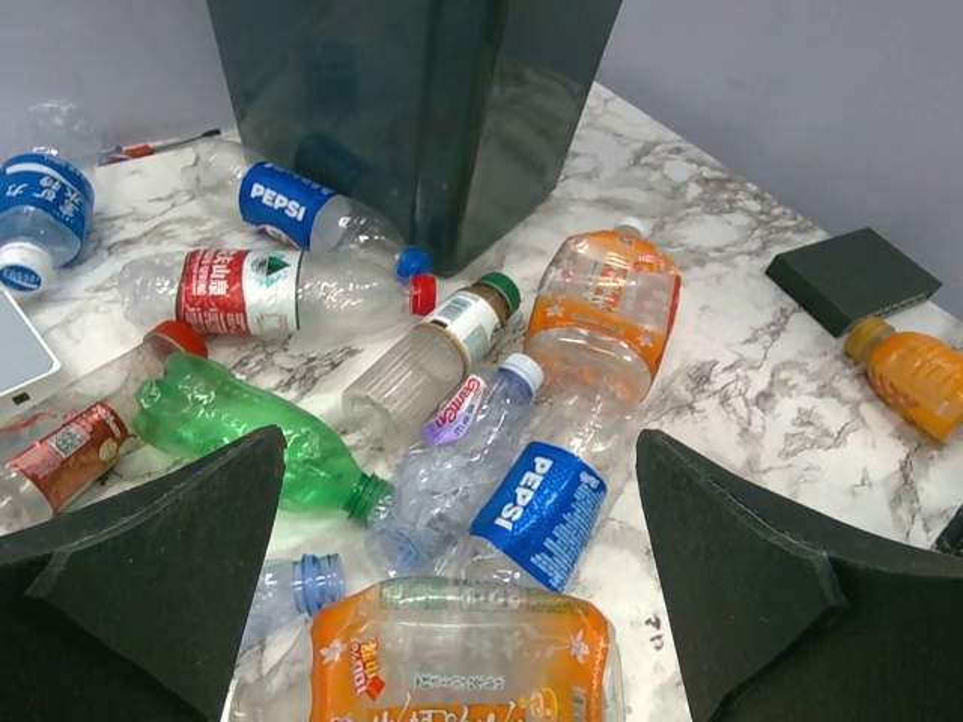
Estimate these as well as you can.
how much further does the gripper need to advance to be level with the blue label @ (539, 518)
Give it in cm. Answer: 7.3
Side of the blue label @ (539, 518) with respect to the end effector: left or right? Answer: right
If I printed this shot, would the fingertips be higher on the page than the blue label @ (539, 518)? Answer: yes
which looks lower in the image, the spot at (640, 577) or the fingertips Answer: the spot at (640, 577)
